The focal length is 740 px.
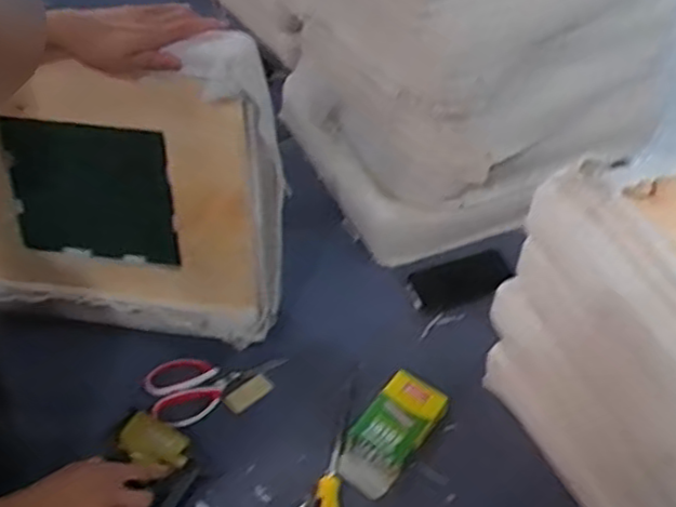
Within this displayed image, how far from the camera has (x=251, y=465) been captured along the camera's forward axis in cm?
96.5

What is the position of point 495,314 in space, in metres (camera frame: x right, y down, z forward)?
(0.210, 0.080, 0.976)

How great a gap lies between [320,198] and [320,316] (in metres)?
0.303

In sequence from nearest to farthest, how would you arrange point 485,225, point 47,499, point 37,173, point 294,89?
point 47,499 → point 37,173 → point 485,225 → point 294,89

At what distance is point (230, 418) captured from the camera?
1.013 m

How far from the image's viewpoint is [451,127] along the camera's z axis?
1.026 metres

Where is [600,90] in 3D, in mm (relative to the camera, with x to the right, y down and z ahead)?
(413, -256, 1151)

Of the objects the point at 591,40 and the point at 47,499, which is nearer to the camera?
the point at 47,499

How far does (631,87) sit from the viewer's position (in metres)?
1.183

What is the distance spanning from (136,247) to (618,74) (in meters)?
0.792

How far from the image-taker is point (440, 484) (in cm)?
94.8

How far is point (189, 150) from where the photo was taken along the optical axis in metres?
0.952

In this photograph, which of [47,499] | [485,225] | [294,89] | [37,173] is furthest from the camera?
[294,89]

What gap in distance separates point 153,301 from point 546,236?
574 mm

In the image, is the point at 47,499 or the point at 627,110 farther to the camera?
the point at 627,110

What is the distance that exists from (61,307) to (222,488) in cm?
38.2

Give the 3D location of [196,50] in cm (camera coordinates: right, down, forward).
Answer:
(-16.4, -23.6, 85.8)

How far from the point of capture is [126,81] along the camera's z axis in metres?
0.907

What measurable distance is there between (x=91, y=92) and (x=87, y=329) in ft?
1.234

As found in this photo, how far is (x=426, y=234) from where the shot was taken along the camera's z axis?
1171 mm

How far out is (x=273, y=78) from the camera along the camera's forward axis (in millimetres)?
1591

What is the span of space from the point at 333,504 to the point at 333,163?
24.35 inches
